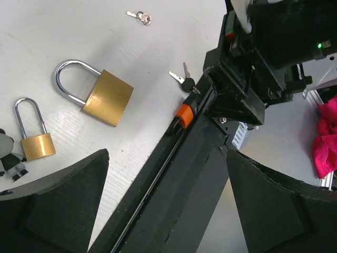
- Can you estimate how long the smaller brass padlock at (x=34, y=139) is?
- approximately 0.073 metres
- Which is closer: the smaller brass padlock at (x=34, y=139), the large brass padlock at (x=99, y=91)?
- the smaller brass padlock
